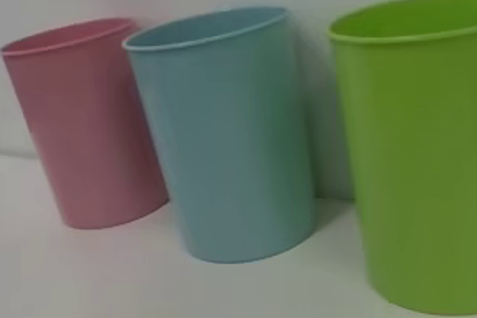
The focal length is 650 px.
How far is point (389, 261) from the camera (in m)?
0.499
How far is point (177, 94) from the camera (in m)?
0.544
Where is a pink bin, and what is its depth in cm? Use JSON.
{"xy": [81, 102], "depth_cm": 67.9}
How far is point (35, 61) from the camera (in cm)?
65.7
